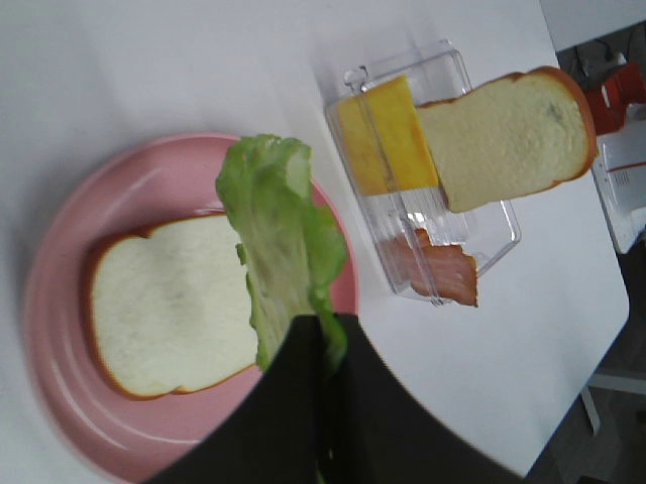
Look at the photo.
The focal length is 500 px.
Is it more than 10 cm from the camera to the surface at (395, 411)?
=> No.
Is the surface at (434, 374) at less than 100 cm from the camera?
=> Yes.
What is the depth value of the surface at (570, 269), in centimeters? Answer in a sentence.
=> From where the picture was taken, the surface at (570, 269) is about 61.8 cm away.
Please report the distance between the lens and the surface at (333, 98). In centimeters, please. Answer in a sentence.
=> From the lens, the surface at (333, 98) is about 40.9 cm away.
